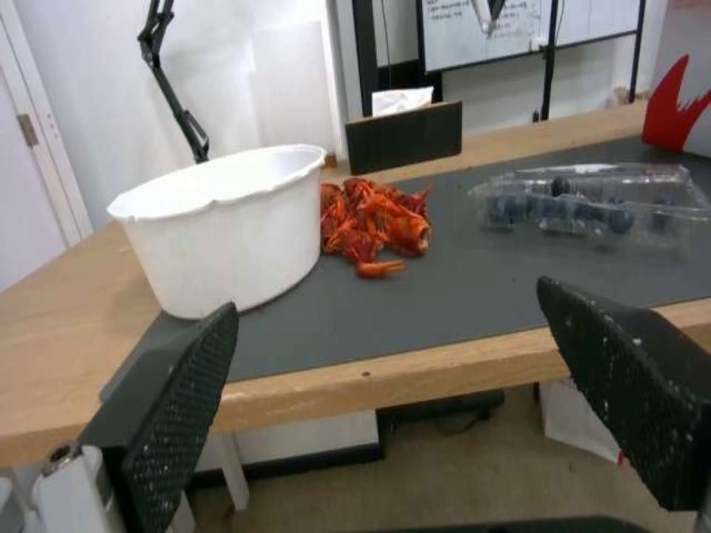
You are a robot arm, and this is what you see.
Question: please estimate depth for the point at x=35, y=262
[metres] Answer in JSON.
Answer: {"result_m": 0.696}

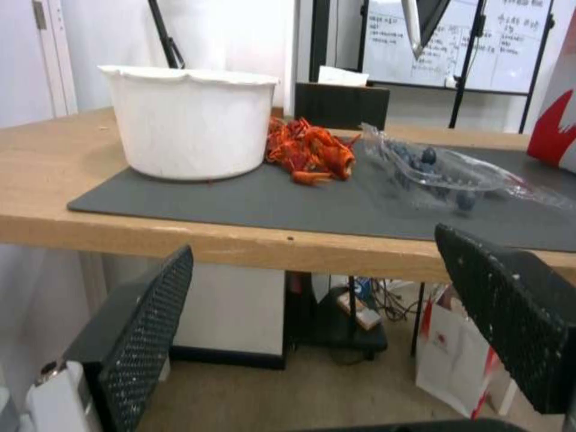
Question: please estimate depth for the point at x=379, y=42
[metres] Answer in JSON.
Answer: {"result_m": 2.322}

